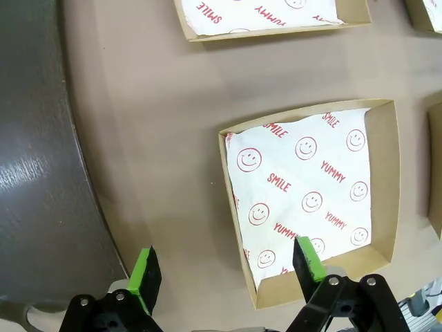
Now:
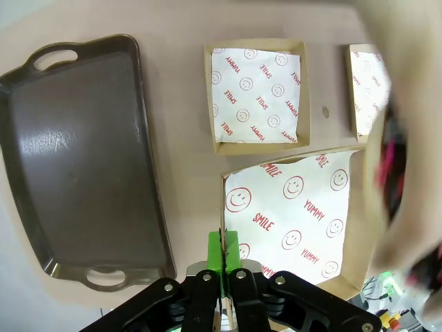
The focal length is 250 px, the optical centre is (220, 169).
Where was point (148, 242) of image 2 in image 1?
[93, 260]
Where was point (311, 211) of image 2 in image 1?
moved
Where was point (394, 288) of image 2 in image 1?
out of view
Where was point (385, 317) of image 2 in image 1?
[440, 313]
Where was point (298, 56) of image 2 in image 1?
out of view
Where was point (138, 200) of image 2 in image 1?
[61, 180]
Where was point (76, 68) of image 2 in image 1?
out of view
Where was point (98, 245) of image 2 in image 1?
[26, 268]
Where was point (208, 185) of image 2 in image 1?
[186, 130]
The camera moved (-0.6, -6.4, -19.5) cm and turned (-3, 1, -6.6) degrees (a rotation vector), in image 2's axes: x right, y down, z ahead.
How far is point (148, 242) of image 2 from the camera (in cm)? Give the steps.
Match in image 1: (93, 260)
Lens distortion: too large to triangulate
Estimated depth ~ 38.8 cm
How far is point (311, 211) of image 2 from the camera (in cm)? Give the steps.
Match in image 1: it moved, so can't triangulate
Estimated depth ~ 16.5 cm
